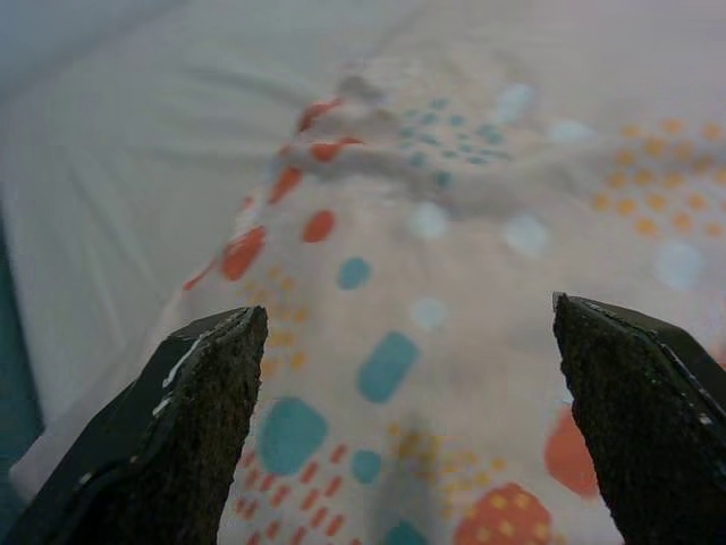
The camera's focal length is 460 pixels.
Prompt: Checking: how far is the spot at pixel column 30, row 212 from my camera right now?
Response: 55.2 cm.

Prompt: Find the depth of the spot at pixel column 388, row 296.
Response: 19.9 cm.

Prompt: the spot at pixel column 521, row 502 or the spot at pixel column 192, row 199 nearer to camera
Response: The spot at pixel column 521, row 502.

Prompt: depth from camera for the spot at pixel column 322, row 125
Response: 28.1 cm.

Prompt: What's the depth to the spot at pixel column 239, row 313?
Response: 10.0 cm.

